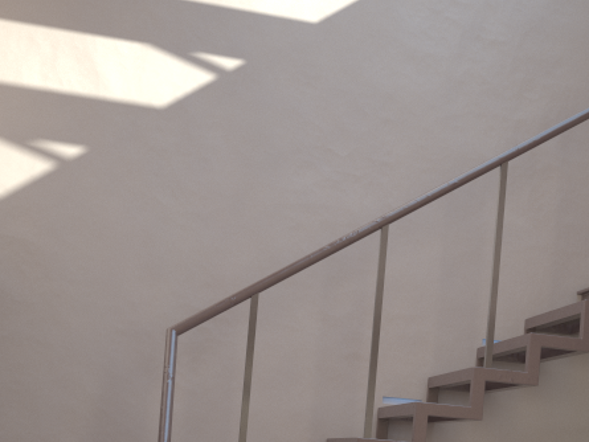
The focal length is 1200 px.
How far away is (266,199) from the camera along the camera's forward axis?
633 cm

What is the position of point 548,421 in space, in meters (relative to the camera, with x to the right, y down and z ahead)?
(1.36, 1.06, 6.31)

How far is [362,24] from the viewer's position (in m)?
6.56

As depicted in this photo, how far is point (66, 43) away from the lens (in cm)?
635

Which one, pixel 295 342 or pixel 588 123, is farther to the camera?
pixel 588 123

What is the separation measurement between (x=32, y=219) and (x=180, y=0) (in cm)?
133

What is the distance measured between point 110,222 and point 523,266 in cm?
214

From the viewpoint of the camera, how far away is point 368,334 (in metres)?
6.27

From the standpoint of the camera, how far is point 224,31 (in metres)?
6.46

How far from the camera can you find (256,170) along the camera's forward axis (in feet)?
20.8

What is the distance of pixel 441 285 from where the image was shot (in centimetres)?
637

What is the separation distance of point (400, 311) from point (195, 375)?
1105 millimetres

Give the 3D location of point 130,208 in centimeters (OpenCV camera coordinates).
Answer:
(-79, -4, 624)

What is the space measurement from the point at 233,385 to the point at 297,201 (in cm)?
100

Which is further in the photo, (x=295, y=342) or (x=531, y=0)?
(x=531, y=0)

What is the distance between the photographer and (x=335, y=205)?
6.37 meters

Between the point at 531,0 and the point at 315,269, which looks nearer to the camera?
the point at 315,269

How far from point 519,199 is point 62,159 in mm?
2334

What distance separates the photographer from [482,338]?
6343 millimetres

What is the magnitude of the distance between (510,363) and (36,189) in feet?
8.30

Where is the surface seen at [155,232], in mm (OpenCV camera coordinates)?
(-677, 72, 6233)
